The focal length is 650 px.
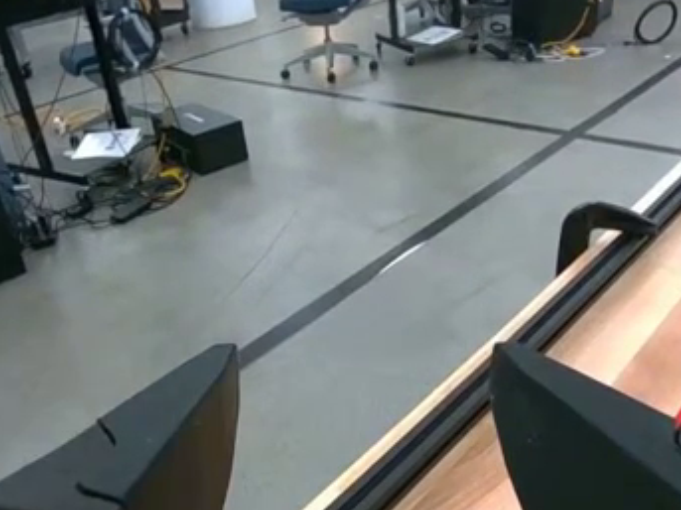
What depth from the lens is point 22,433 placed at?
166.4 cm

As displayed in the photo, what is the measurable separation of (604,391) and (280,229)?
2.462 meters

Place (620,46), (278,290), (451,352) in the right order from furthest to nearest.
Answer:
(620,46) > (278,290) > (451,352)

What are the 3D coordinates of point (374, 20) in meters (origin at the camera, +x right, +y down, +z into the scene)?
(0.256, -1.825, 5.014)

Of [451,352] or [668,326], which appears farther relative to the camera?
[451,352]

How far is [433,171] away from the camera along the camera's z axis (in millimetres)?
2857

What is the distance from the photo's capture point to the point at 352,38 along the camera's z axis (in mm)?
4769

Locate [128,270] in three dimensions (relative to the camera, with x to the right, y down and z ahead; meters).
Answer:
(-0.795, 0.059, 2.363)

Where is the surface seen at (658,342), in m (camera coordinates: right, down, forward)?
(0.237, 0.065, 0.490)

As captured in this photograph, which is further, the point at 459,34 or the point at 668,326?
the point at 459,34

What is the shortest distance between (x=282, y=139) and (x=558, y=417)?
3387 millimetres

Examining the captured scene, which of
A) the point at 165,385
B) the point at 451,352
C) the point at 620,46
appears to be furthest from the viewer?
the point at 620,46

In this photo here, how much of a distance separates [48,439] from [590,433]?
71.43 inches

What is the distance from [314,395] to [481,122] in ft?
6.918

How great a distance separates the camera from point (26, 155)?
3052 millimetres

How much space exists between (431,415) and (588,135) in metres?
2.920

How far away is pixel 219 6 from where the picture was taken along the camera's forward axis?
5673 mm

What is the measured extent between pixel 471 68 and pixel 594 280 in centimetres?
386.0

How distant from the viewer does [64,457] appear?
2.55 inches

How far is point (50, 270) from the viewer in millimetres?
2418

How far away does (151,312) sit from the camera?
211.0cm

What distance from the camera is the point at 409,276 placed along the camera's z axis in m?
2.150
